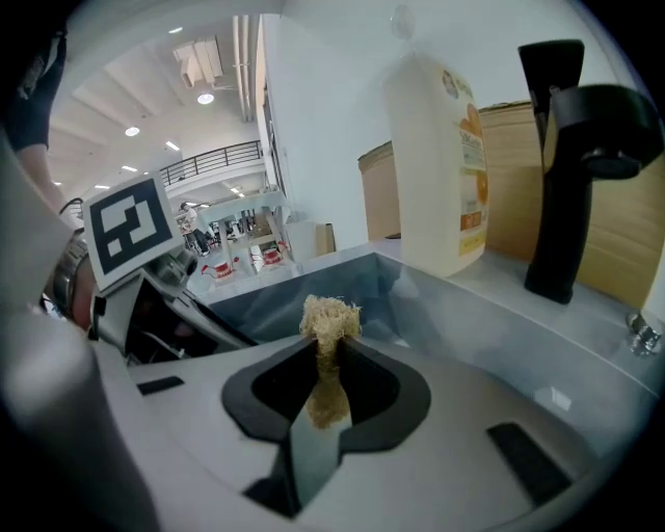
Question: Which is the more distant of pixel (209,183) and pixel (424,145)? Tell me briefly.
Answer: Pixel (209,183) is the more distant one.

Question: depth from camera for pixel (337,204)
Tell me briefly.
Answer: It's about 70.0 centimetres away.

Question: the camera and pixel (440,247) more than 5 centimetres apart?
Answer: Yep

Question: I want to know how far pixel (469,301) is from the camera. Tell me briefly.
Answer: 11.0 centimetres or so.

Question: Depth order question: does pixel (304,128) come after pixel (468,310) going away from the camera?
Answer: Yep

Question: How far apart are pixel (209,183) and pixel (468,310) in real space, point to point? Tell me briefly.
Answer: The distance is about 672.6 centimetres.

